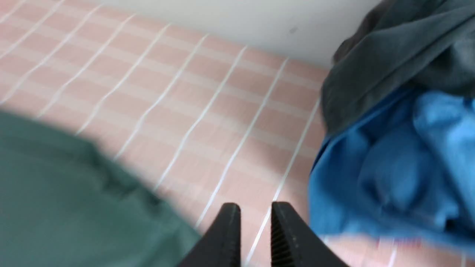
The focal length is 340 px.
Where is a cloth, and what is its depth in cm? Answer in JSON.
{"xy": [84, 219], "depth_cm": 25.5}
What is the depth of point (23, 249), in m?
0.250
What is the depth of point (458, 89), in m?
0.170
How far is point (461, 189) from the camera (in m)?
0.172
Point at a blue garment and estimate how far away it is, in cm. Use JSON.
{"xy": [391, 185], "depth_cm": 20.3}
